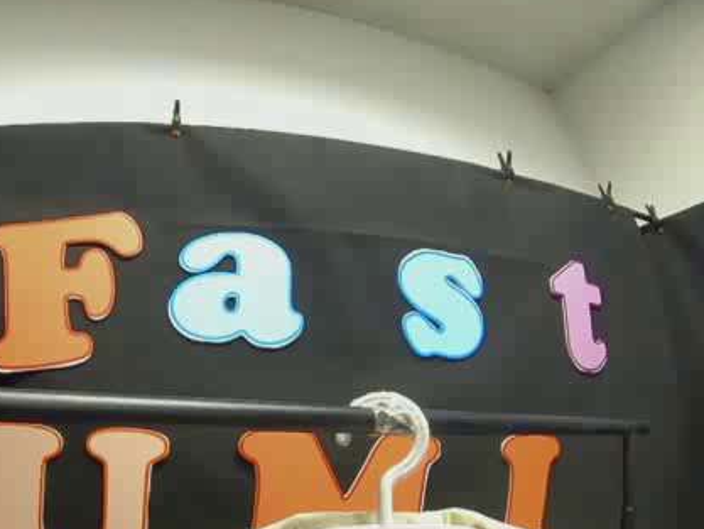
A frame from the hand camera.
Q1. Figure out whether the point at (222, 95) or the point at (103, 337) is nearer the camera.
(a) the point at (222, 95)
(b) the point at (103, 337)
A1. (b)

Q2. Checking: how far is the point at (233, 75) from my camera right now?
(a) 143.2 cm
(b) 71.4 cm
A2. (a)

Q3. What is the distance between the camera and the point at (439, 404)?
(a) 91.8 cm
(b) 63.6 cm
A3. (a)

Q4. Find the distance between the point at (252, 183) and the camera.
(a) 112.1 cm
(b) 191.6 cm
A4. (a)

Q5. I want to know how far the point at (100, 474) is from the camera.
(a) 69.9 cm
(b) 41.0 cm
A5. (a)

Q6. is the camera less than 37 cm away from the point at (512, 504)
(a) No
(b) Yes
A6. (a)

